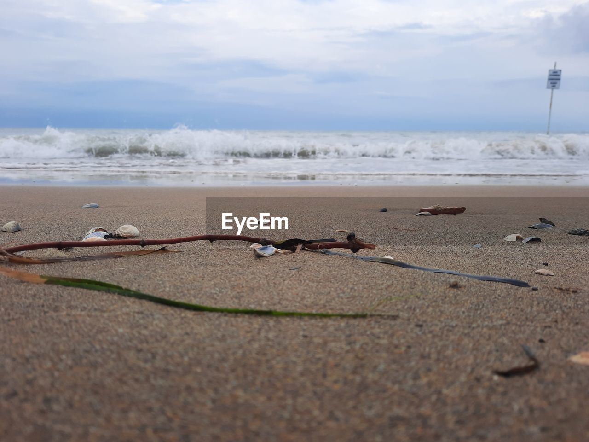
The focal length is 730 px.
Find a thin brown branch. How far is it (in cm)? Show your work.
Pixel: (175, 240)
Edge pixels: (4, 249), (375, 246)
Span in pixels = sqrt((375 - 4)^2 + (249 - 246)^2) = 371 px
Real span: about 39.7 cm
Depth = focal length * real span / span in pixels = 730 * 39.7 / 371 = 78.1 cm
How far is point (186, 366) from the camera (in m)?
0.573
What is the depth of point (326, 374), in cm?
56.8
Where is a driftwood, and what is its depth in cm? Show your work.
Pixel: (443, 210)
Edge pixels: (419, 210), (465, 210)
Span in pixels = 465 - 419 = 46 px
Real span: about 7.3 cm
Depth = focal length * real span / span in pixels = 730 * 7.3 / 46 = 115.8 cm
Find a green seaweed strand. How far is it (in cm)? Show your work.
Pixel: (186, 305)
Edge pixels: (42, 277), (382, 315)
Span in pixels = sqrt((382 - 42)^2 + (315 - 277)^2) = 342 px
Real span: about 31.1 cm
Depth = focal length * real span / span in pixels = 730 * 31.1 / 342 = 66.4 cm
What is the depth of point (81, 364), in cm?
57.2
